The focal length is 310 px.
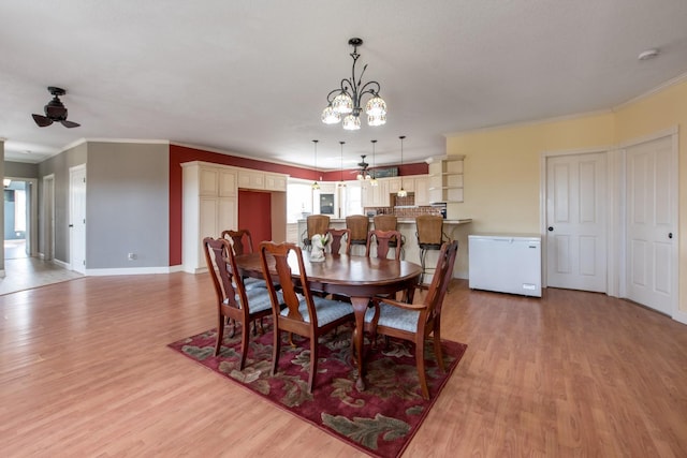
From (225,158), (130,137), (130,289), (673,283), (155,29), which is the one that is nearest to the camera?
(155,29)

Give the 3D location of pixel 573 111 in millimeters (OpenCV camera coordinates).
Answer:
(3015, -1546, 4113)

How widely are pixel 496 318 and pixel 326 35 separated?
122 inches

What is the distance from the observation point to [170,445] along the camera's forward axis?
151 centimetres

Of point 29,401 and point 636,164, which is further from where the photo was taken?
point 636,164

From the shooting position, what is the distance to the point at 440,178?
5.16 metres

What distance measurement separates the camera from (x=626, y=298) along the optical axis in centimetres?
395

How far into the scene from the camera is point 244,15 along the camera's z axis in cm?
214

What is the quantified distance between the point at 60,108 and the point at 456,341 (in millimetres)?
4722

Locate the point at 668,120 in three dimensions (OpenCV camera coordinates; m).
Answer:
(3.41, -1.14, 3.30)

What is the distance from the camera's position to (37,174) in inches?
304

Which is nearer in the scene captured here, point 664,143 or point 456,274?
point 664,143

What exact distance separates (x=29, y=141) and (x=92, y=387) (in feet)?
20.0

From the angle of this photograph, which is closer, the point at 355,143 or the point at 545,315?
the point at 545,315

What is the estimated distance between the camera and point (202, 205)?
229 inches

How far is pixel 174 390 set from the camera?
1978 millimetres

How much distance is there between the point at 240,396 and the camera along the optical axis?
192 cm

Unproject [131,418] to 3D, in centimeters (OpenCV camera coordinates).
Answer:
(-115, 103, 171)

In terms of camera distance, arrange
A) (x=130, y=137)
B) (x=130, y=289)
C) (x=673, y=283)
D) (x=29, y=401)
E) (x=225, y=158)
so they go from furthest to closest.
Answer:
(x=225, y=158)
(x=130, y=137)
(x=130, y=289)
(x=673, y=283)
(x=29, y=401)

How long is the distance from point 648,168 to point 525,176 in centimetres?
132

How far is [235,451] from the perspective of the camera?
1.48 m

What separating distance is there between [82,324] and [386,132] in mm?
4781

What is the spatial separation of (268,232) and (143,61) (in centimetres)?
547
